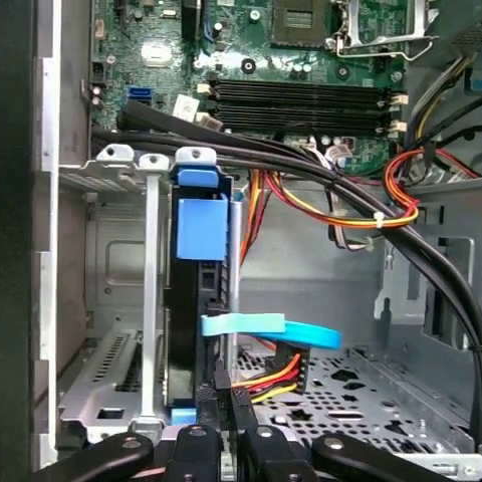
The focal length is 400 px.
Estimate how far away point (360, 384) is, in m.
0.277
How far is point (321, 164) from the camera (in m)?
0.271
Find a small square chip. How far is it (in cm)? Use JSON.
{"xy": [298, 20], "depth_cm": 30.6}
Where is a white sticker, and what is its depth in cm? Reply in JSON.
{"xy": [185, 109], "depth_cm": 23.9}
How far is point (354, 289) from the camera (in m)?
0.339
